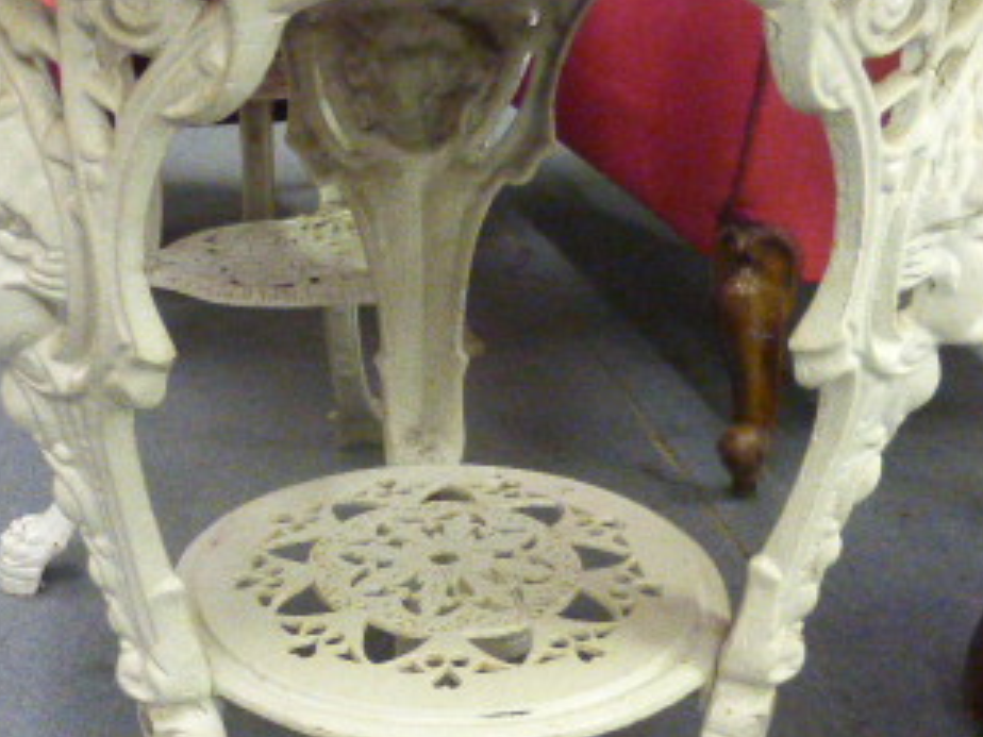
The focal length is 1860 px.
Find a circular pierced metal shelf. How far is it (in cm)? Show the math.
Location: (454, 607)
Opposite edges: (193, 595), (722, 614)
Size in the image = sqrt((722 - 193)^2 + (614 - 595)^2) = 529 px
Actual size: about 30.1 cm
Depth = focal length * actual size / size in the image = 1860 * 30.1 / 529 = 105.8 cm
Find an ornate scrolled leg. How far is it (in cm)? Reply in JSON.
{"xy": [68, 358], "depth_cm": 86.1}
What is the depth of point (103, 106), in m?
0.82
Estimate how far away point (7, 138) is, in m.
0.81
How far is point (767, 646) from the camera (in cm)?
94.2
